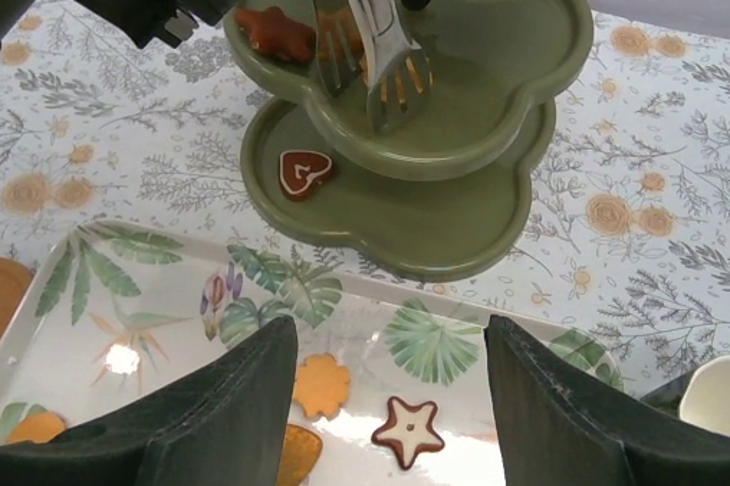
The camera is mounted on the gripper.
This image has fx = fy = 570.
Along the direction of approach, how far does the brown heart at (306, 170) lie ahead of the tips in mm? Digits only. Answer: 280
Side offset from my fingertips to the brown heart at (306, 170) in mm? Digits only. Count left as positive. Answer: +75
